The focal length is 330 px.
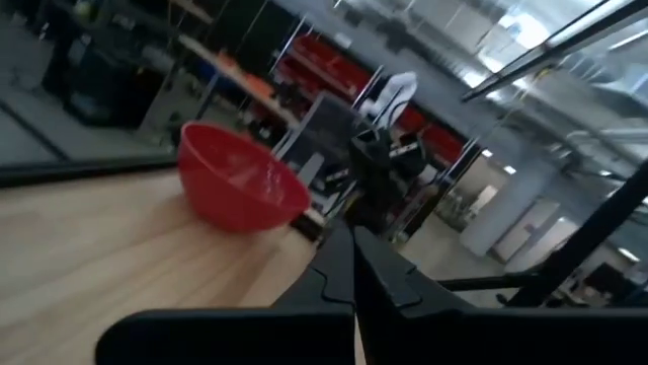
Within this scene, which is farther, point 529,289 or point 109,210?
point 529,289

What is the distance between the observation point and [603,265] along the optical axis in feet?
15.060

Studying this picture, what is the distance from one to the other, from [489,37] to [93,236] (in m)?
4.423

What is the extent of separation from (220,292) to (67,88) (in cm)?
246.6

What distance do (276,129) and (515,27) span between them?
9.219 feet

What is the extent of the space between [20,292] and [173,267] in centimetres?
15.4

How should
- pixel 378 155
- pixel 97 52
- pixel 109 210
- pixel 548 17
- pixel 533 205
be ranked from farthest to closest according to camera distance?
pixel 533 205, pixel 548 17, pixel 97 52, pixel 378 155, pixel 109 210

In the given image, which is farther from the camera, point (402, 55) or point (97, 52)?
point (402, 55)

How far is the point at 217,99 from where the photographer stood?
3.615 metres

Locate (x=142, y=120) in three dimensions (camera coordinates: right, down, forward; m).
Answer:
(-1.432, -0.506, 2.527)

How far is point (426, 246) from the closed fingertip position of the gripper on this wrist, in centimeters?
420.5

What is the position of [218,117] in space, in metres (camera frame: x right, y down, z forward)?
(-1.173, -0.737, 3.538)

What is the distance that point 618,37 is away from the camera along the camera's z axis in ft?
9.652

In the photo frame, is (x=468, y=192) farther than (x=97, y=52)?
Yes

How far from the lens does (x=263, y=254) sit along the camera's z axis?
1.890 ft

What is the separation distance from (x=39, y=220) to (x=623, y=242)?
229.38 inches

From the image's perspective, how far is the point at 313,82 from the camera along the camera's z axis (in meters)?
3.554

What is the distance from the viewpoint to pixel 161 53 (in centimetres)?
334.9

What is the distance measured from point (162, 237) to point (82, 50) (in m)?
2.318

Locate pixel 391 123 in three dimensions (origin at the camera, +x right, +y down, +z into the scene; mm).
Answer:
(465, -447, 2360)

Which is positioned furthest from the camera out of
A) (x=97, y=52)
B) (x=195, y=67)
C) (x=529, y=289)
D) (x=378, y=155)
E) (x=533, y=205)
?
(x=533, y=205)

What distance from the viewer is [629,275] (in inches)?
167.33

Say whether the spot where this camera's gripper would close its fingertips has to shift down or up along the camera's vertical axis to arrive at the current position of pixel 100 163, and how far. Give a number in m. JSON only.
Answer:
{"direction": "up", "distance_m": 0.051}

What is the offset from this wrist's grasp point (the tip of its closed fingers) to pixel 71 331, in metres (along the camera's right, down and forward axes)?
(-0.232, 0.107, 0.172)

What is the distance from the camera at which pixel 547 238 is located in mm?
4202

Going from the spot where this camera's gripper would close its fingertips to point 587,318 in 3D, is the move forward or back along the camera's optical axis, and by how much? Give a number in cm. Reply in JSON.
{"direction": "back", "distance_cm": 7.4}

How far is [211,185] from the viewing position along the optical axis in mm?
466
